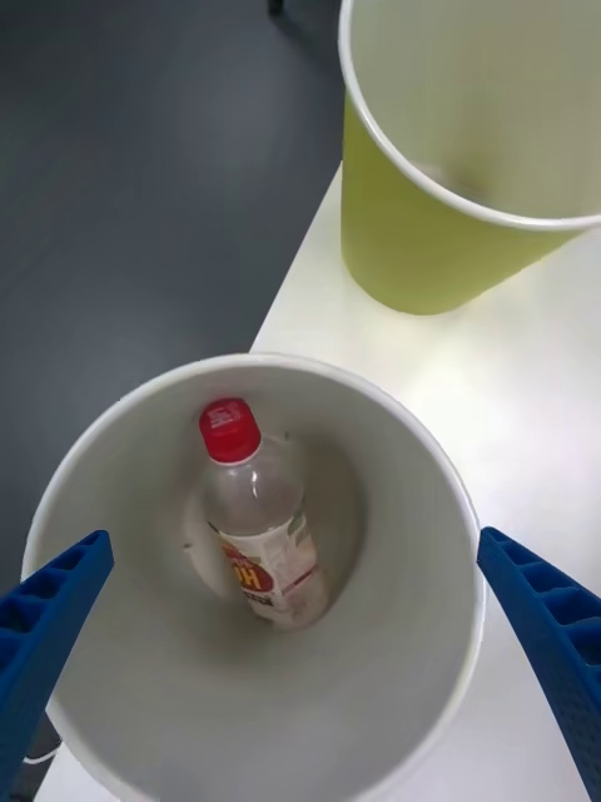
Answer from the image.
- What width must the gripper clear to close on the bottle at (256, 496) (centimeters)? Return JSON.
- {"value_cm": 6}
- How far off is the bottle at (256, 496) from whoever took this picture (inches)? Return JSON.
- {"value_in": 12}
